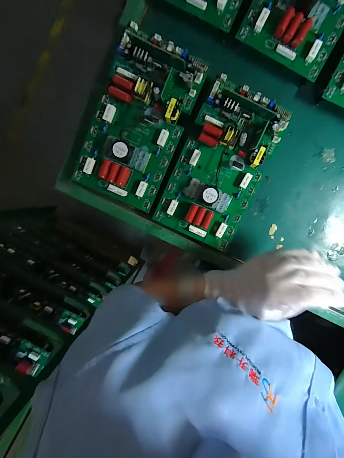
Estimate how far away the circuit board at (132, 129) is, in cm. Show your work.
Endpoints: (171, 41), (106, 196)
Real size ~ 23.4 cm
Size in pixels = sqrt((171 - 106)**2 + (196 - 41)**2) = 168 px
Focal length ~ 220 px
Depth = focal length * real size / size in pixels = 220 * 23.4 / 168 = 30.6 cm
